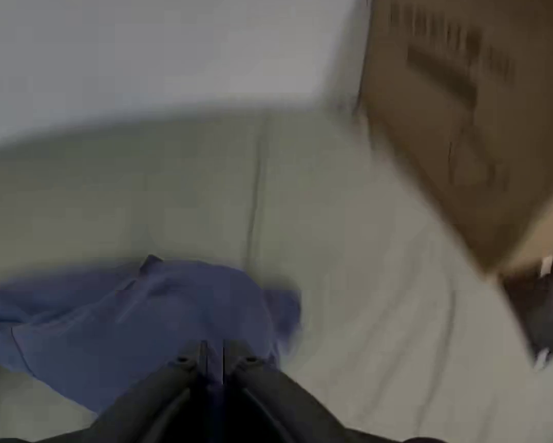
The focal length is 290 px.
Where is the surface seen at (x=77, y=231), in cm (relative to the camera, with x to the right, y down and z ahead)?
(-28.1, 1.4, 34.7)

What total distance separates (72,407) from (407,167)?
59.6 centimetres

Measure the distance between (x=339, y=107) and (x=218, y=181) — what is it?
368mm

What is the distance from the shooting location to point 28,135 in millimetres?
529

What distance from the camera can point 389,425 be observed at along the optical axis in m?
0.229

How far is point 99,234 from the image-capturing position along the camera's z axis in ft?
1.138

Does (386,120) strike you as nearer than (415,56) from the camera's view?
No

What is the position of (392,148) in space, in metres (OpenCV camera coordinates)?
(0.227, -0.137, 0.534)

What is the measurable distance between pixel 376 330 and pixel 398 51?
56.4 cm

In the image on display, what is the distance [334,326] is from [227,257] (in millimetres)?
146

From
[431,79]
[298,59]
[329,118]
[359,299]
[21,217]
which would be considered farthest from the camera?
[298,59]

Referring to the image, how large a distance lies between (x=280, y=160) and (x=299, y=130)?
0.108 m

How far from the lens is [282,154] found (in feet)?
1.603

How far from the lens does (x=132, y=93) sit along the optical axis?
638mm

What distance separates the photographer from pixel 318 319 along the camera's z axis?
11.79 inches

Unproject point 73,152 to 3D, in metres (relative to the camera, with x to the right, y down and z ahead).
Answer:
(-0.400, -0.142, 0.473)

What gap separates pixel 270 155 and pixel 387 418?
0.408m

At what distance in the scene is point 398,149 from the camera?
535mm

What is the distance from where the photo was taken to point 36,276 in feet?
0.952

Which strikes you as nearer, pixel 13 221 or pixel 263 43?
pixel 13 221

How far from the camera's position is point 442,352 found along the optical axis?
281mm

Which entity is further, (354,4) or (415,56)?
(354,4)

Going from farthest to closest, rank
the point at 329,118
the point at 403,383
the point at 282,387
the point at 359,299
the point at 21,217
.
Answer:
the point at 329,118 > the point at 21,217 > the point at 359,299 > the point at 403,383 > the point at 282,387
